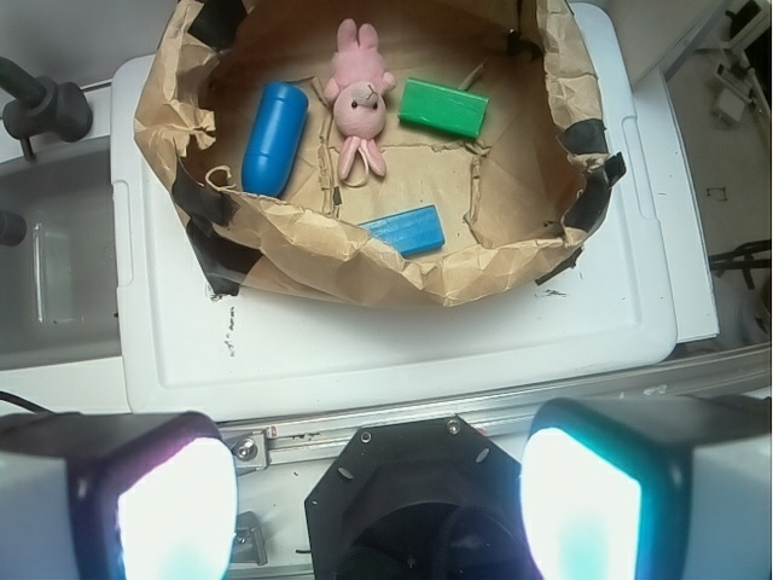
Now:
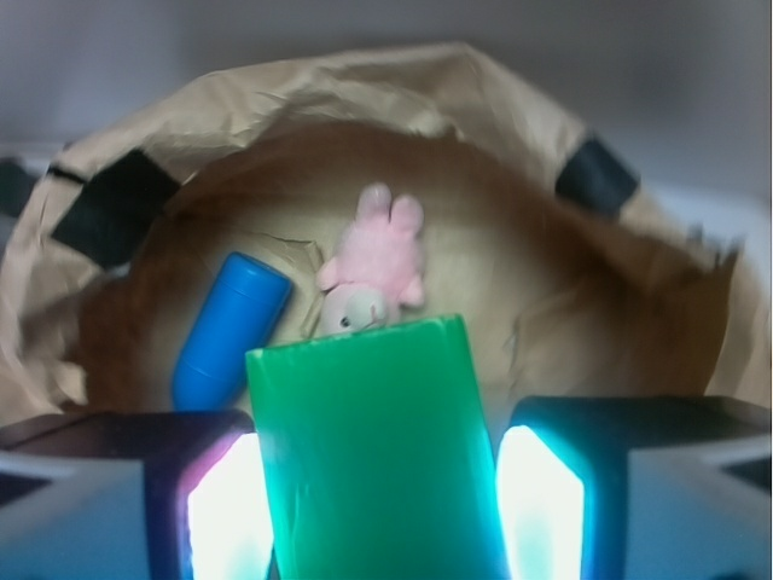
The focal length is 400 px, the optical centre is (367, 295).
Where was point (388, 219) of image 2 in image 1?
[358, 43]
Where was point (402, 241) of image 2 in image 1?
[371, 52]
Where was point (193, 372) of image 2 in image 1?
[260, 162]
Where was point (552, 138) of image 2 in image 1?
out of view
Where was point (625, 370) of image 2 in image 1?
[530, 108]
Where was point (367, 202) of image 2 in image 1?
[344, 30]
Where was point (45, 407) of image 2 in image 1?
[195, 131]
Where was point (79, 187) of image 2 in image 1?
[202, 3]
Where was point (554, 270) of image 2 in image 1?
[469, 60]
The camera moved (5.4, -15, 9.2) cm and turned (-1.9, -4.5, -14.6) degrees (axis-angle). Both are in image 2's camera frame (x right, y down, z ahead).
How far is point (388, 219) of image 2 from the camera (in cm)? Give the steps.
Same point in image 1: (358, 43)
Lens distortion: too large to triangulate
Estimated depth ≈ 18.2 cm
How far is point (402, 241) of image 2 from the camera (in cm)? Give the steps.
Same point in image 1: (371, 52)
Lens distortion: small
Corrected for the turn = (371, 52) rotated by (1.9, 4.5, 14.6) degrees = (467, 44)
Shift in y = 44 − 241 = -197 px
Pixels from centre = 44 − 295 = -251 px
Depth = (focal length × move down − pixels from centre × move ahead) ÷ shift = (400 × (-15) − (-251) × 9.2) ÷ (-197) = (-6000 − (-2309.2)) ÷ (-197) = -3690.8 ÷ (-197) = 18.7 cm
